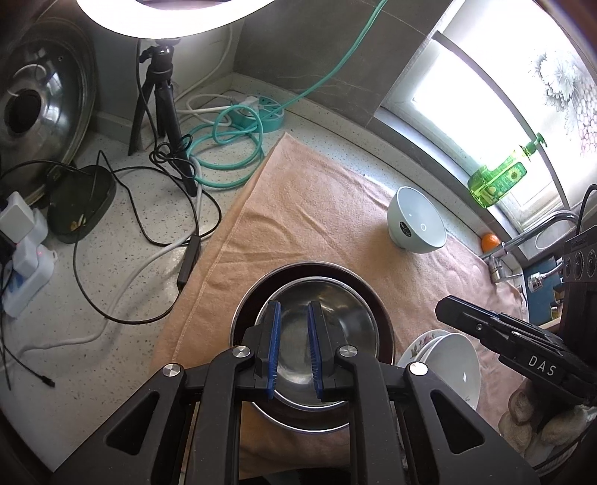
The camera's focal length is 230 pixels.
How far apart, point to point, are the larger dark-lined steel bowl seen at <384, 328> and point <230, 243> in inches? Round it. Leave out the unit.

7

From the camera, how far is point <116, 196> in inches? Round it. Leave out the unit.

10

The larger dark-lined steel bowl seen at <384, 328> is it farther from camera than point <230, 243>? Yes or no?

No

Looking at this photo, is point <171, 149> or point <252, 162> farther from where the picture was taken?

point <252, 162>

What's the camera's distance to point <442, 128> in inches? Round it. Leave out the unit.

19

